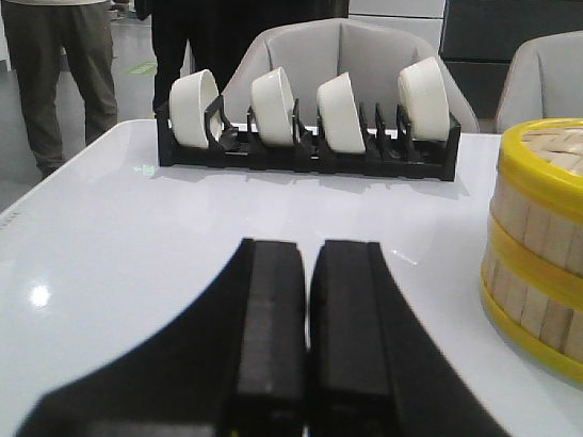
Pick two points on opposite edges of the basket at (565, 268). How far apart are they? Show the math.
Real size ≈ 19.8 cm
Edges: (565, 119), (565, 374)
Size in pixels = 374 - 119 = 255 px
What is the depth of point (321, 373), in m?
0.076
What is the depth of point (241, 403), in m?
0.070
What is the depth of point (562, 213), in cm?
34.8
